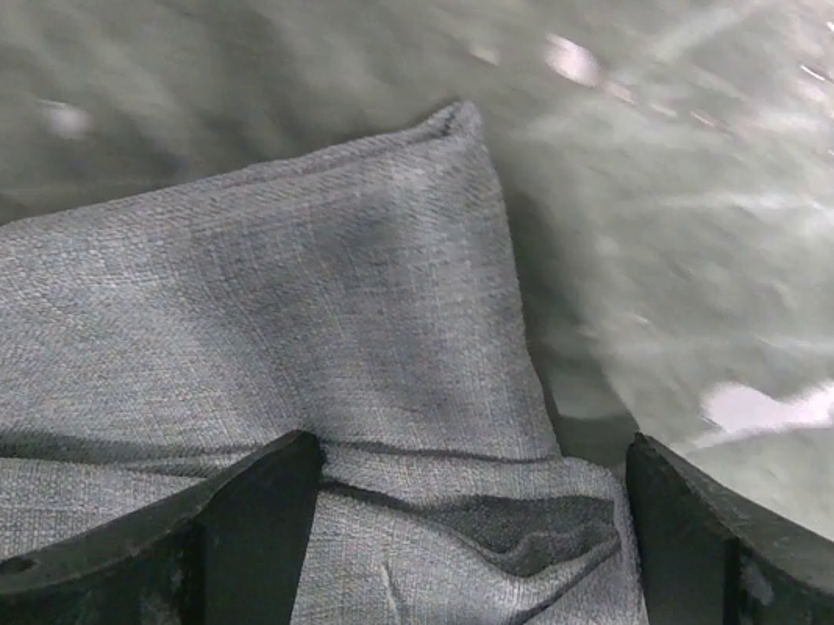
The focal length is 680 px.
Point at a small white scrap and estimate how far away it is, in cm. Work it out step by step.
Location: (572, 61)
Endpoints: (547, 49), (600, 75)
Size in pixels = √((600 − 547)² + (75 − 49)²) = 59 px
Physical size ≈ 1.0 cm
Depth = focal length × physical size / size in pixels = 680 × 1.0 / 59 = 11.5 cm
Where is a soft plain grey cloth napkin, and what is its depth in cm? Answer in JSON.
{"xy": [85, 350], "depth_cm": 13.7}
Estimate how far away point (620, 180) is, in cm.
12.6
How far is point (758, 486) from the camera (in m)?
0.156
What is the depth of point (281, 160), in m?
0.127
